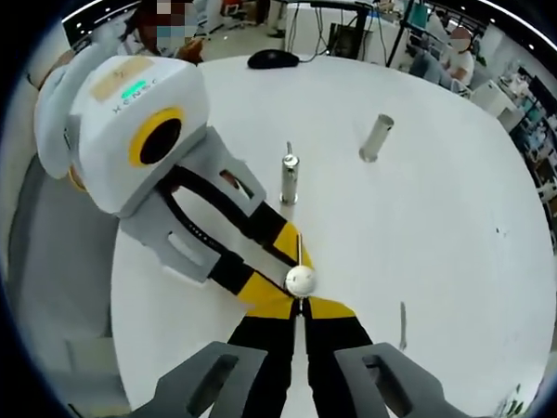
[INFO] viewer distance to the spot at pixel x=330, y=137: 245 mm
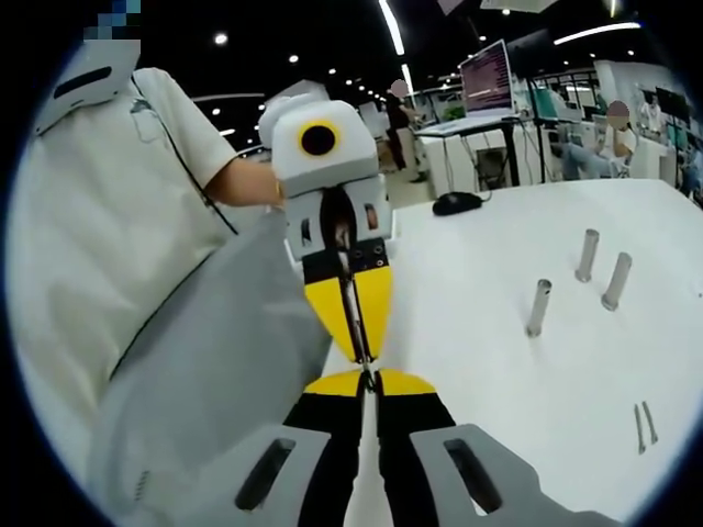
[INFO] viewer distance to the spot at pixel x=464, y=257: 318 mm
